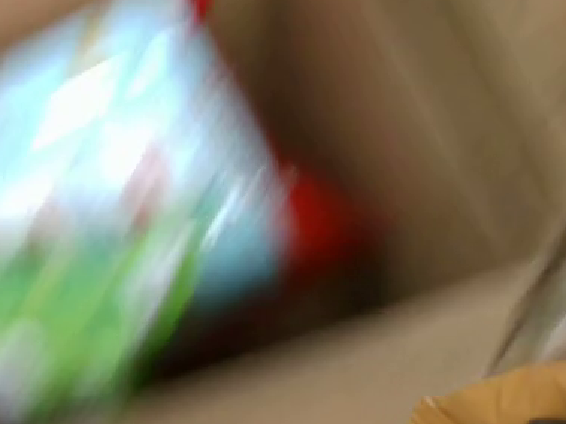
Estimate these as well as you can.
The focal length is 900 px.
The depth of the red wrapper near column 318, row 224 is 13.0 inches.
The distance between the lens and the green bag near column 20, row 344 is 10.5 inches.
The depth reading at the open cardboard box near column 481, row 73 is 11.6 inches.
